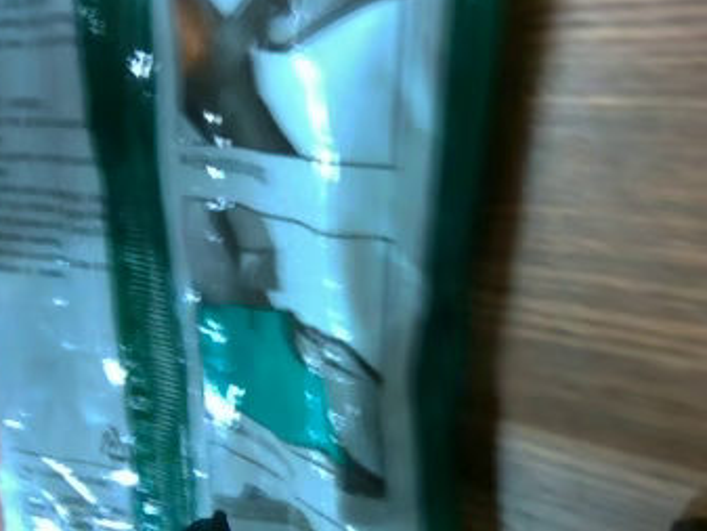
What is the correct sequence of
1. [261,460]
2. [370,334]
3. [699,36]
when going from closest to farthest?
[699,36] → [370,334] → [261,460]

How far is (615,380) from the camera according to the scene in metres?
0.09

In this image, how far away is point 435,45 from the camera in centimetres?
8.9

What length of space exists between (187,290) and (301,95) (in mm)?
45

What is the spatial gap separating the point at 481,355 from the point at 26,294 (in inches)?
4.16

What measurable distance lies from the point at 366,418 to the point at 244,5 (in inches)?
2.47

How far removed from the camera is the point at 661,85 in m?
0.08

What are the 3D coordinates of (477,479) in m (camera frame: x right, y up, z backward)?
(0.020, -0.035, -0.108)

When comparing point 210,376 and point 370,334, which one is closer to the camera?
point 370,334

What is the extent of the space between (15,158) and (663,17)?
12.7 cm

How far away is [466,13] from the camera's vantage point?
88 mm

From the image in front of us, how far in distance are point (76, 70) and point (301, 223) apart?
0.06 metres

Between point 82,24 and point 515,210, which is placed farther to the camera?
point 82,24

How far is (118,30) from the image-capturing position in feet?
0.41

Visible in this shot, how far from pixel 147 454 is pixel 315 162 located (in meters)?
0.08

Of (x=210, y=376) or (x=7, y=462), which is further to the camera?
(x=7, y=462)

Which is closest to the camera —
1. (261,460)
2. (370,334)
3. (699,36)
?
(699,36)

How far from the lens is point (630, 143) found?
8.4 cm

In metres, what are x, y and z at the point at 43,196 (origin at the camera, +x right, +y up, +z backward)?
(-0.062, 0.014, -0.148)

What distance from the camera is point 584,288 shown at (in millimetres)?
92

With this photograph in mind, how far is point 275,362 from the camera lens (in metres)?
0.11

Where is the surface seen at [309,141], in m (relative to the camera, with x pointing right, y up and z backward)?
(-0.006, 0.017, -0.099)

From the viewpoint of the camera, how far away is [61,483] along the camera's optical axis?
17.0cm
